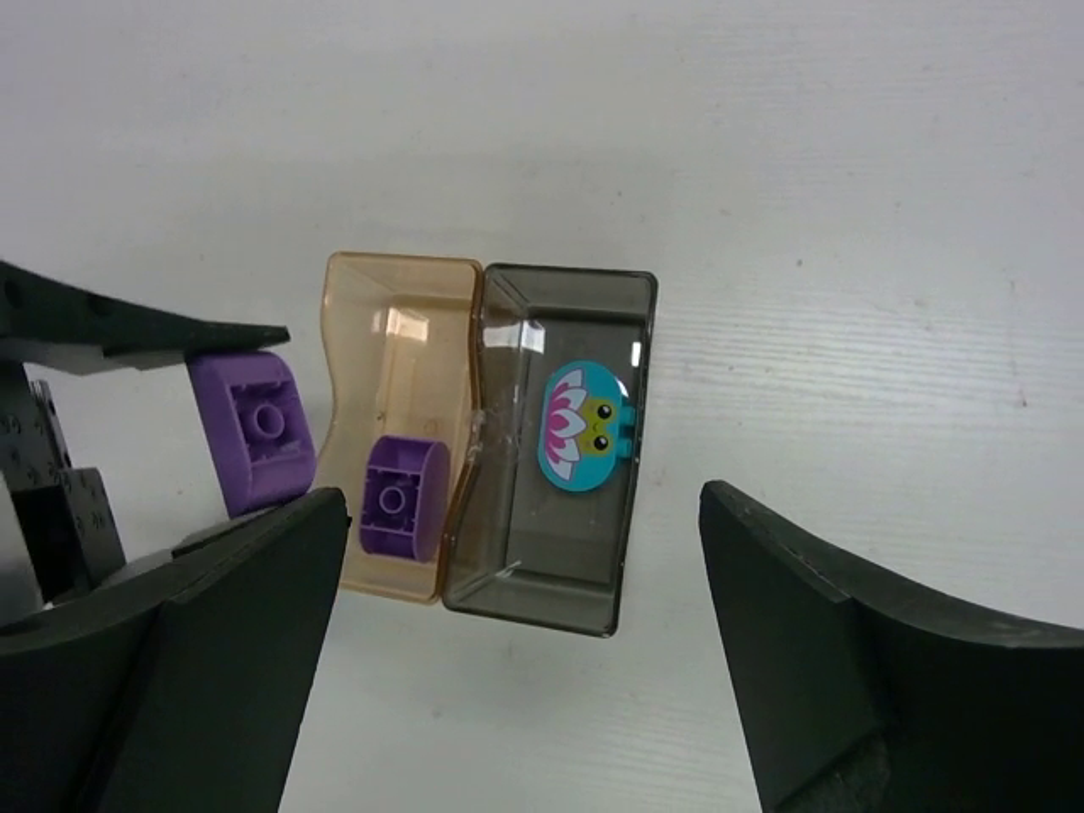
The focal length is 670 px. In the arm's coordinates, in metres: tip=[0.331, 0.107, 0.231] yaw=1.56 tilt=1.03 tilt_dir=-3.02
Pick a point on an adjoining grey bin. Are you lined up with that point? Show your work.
Adjoining grey bin: pixel (536, 558)
Spot straight below the gripper: (621, 501)
Offset right in the image ~ -0.046 m
Offset up in the image ~ -0.029 m
Image right, in the arm's axes = (cos(yaw), sin(yaw)) = (cos(1.56), sin(1.56)) = (0.011, 1.000)
Image up, in the arm's axes = (-sin(yaw), cos(yaw)) = (-1.000, 0.011)
Move = offset right * image right + offset up * image up = -0.046 * (0.011, 1.000) + (-0.029) * (-1.000, 0.011) = (0.028, -0.046) m
Goal = tip + move = (0.331, 0.107) + (0.028, -0.046) = (0.359, 0.061) m
Distance to move = sqrt(0.028**2 + (-0.046)**2) = 0.054 m
Lined up (within 0.02 m)? 0.054 >= 0.02, so no
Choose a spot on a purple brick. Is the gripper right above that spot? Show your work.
Purple brick: pixel (246, 390)
Spot straight below the gripper: (621, 501)
Offset right in the image ~ -0.121 m
Offset up in the image ~ 0.041 m
Image right, in the arm's axes = (cos(yaw), sin(yaw)) = (cos(1.56), sin(1.56)) = (0.011, 1.000)
Image up, in the arm's axes = (-sin(yaw), cos(yaw)) = (-1.000, 0.011)
Move = offset right * image right + offset up * image up = -0.121 * (0.011, 1.000) + 0.041 * (-1.000, 0.011) = (-0.042, -0.121) m
Goal = tip + move = (0.331, 0.107) + (-0.042, -0.121) = (0.289, -0.014) m
Distance to move = sqrt((-0.042)**2 + (-0.121)**2) = 0.128 m
Lined up (within 0.02 m)? 0.128 >= 0.02, so no
